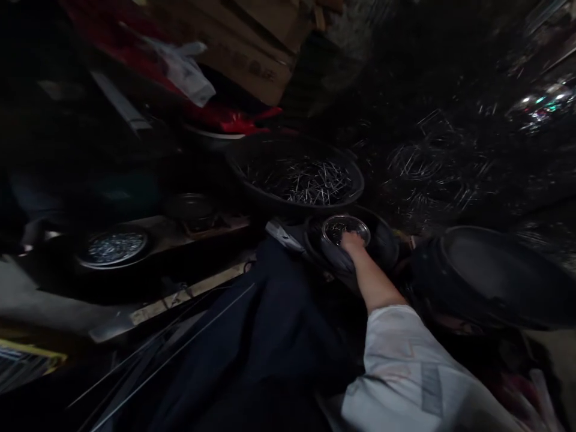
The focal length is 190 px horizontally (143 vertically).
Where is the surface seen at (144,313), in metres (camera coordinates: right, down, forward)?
(-0.487, 0.451, 0.761)

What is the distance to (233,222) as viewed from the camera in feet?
2.906

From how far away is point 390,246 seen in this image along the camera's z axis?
71.9 centimetres

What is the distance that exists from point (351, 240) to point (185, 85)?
0.694 meters

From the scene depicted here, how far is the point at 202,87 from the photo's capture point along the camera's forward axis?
20.48 inches

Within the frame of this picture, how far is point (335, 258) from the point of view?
67.4 cm

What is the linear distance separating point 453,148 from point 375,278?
126.7 centimetres

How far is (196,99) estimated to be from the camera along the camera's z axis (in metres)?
0.545

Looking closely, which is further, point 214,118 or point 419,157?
point 419,157

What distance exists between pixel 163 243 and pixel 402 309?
2.647 feet

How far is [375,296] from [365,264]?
110mm

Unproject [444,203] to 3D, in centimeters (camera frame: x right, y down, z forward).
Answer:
(86.1, -9.5, 89.9)

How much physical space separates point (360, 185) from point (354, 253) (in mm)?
335

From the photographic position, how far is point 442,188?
3.103 ft

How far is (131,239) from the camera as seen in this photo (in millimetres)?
750

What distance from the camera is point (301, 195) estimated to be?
64.8 cm

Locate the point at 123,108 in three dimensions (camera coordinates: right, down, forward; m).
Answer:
(-0.223, -0.197, 0.307)

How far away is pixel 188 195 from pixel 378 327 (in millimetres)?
820

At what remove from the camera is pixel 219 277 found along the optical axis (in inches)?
32.34
